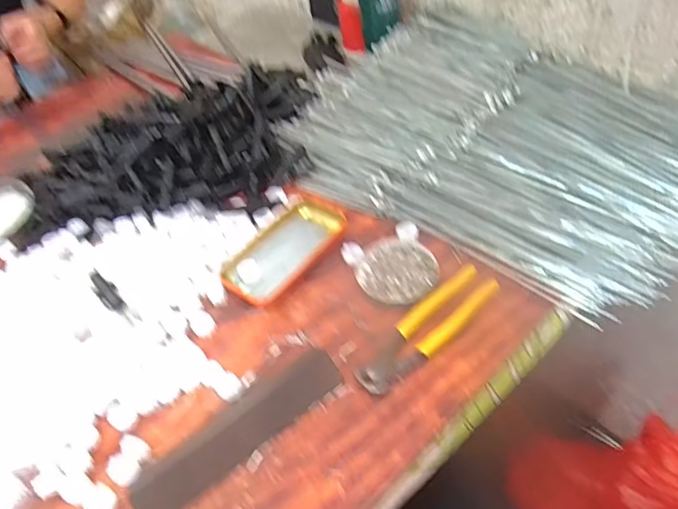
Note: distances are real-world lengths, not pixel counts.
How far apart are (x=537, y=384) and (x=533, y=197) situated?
0.770 m

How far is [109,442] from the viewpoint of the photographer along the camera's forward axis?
1.539ft

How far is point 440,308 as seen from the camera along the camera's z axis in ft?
1.624

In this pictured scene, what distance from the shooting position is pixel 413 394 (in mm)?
453

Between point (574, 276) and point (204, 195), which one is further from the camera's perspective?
point (204, 195)

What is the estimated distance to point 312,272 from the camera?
1.828 ft

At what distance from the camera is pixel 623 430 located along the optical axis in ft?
3.502

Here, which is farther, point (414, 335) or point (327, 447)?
point (414, 335)

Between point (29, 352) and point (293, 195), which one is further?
point (293, 195)

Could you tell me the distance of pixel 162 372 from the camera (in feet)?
1.643

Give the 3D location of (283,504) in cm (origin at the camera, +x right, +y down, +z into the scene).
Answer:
(-4.4, 19.8, 41.1)

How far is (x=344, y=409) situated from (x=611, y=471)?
2.095 feet

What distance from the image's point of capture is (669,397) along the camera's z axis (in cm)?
94.9

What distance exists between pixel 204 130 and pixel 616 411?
0.974 m

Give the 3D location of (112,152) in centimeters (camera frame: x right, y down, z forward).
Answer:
(-29.2, -13.2, 67.4)

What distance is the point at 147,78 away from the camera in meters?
0.931

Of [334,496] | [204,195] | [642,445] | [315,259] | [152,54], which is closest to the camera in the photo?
[334,496]

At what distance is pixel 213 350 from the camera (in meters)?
0.514

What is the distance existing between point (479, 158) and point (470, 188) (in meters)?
0.045

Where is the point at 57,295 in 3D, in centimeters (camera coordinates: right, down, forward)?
(-31.3, 4.5, 58.2)

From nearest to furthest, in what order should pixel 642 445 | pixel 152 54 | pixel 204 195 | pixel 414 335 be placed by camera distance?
1. pixel 414 335
2. pixel 204 195
3. pixel 642 445
4. pixel 152 54

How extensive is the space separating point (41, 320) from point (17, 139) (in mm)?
445

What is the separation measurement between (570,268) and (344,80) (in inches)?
15.66
